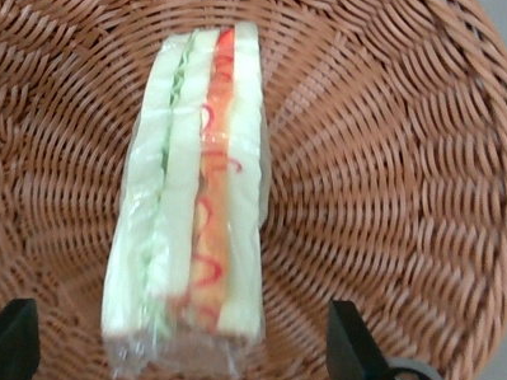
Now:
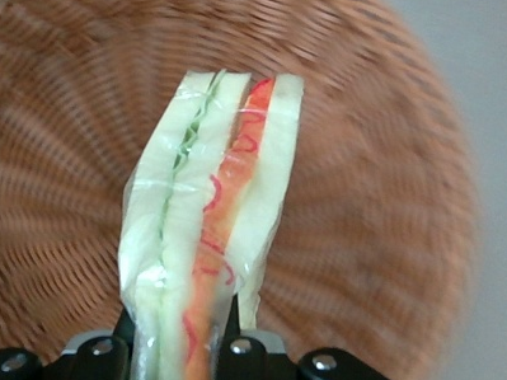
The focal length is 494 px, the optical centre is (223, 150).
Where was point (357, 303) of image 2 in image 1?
[422, 250]
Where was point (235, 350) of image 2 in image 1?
on the gripper
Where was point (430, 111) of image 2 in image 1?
[464, 27]
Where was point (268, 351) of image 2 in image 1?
on the gripper
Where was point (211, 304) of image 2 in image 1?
moved
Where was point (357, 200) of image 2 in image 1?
[401, 144]
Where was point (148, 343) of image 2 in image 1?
moved
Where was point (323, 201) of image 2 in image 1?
[366, 152]
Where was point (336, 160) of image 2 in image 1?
[371, 108]
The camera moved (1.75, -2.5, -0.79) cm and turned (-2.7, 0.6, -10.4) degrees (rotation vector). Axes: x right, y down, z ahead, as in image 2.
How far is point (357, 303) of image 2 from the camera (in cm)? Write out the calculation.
Match in image 1: (422, 250)
Lens distortion: small
Corrected for the turn = (422, 250) rotated by (2.7, -0.6, 10.4) degrees = (395, 259)
Shift in y = 259 − 303 = -44 px
Pixels from centre = 259 − 150 = 109 px
Depth = (focal length × move down − pixels from centre × move ahead) / shift = (494 × (-2.5) − 109 × (-0.79)) / (-44) = (-1235 − (-86.11)) / (-44) = -1148.89 / (-44) = 26.1 cm
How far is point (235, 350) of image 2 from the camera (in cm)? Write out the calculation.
Match in image 1: it moves with the camera, so can't triangulate
Depth by eye ≈ 11.5 cm
